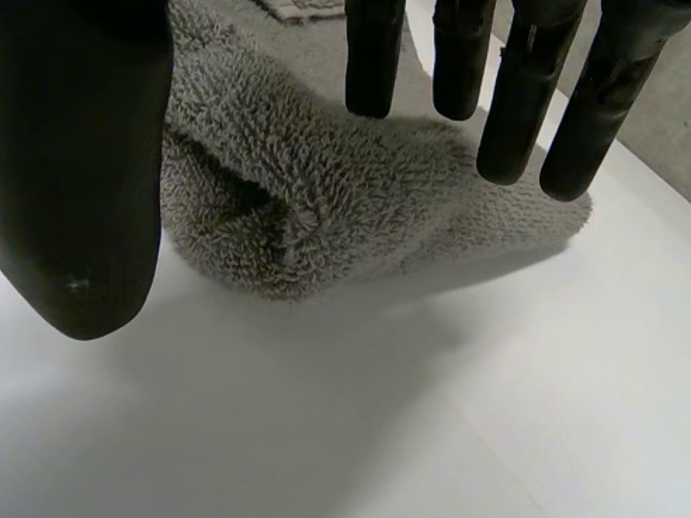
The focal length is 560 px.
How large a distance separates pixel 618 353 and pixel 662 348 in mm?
46

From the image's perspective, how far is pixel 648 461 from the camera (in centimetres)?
30.1

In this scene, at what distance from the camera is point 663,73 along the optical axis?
58.5 centimetres

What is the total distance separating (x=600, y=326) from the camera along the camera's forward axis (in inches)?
14.02

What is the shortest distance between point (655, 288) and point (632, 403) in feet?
0.406

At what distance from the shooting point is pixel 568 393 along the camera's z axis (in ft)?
1.012

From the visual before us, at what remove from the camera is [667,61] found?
0.581 metres

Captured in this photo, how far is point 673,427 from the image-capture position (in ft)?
1.067

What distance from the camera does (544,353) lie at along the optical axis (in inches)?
12.64

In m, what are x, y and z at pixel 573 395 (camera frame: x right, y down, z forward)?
(0.130, 0.078, 0.309)

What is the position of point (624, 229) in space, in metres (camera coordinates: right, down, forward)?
(0.230, -0.024, 0.449)

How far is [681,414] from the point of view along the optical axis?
13.22 inches

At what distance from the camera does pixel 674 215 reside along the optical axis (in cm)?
52.3

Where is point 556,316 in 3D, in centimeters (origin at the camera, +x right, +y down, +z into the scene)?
(13.4, 3.7, 34.5)

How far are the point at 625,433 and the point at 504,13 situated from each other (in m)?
0.554
